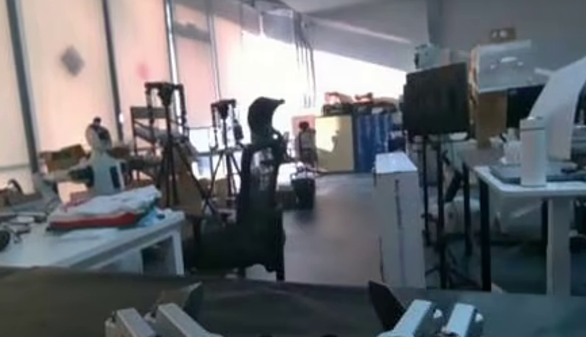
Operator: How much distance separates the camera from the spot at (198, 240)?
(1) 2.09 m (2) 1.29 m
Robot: 1
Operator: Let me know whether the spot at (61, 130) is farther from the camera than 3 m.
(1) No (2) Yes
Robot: 2
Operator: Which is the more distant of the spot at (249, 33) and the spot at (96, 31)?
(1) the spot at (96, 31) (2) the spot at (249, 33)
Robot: 2
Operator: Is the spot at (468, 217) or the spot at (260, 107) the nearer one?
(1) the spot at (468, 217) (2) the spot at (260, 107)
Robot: 2
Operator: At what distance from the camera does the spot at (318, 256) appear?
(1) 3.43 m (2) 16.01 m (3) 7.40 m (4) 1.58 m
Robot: 1
